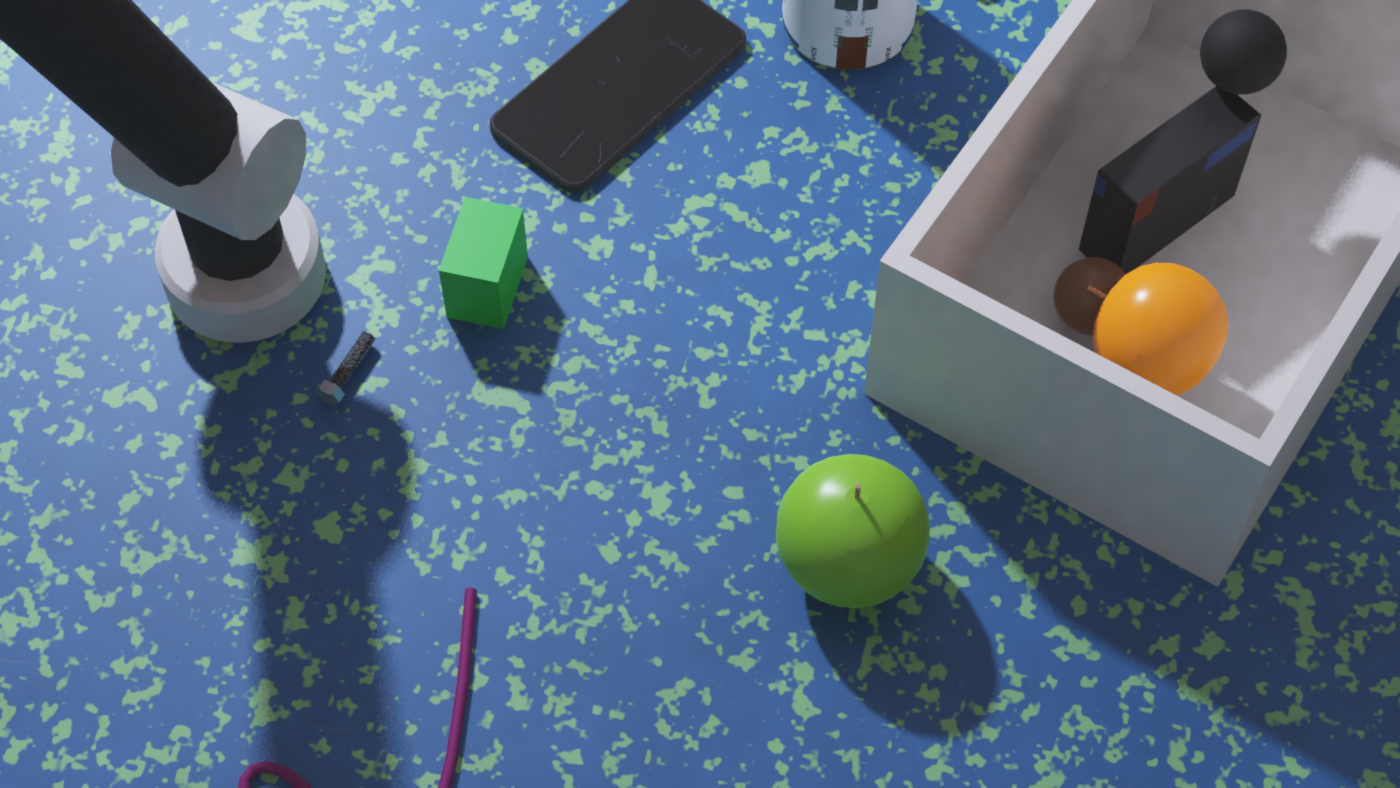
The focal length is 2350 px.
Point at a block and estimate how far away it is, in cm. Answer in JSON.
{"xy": [484, 262], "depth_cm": 118.4}
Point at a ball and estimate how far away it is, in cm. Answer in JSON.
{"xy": [1243, 51], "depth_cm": 117.0}
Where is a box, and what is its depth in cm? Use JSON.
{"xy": [1169, 180], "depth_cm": 117.4}
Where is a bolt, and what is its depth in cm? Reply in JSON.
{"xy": [345, 370], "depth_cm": 119.2}
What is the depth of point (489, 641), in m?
1.125
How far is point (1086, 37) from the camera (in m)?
1.197
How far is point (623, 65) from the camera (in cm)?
129.4
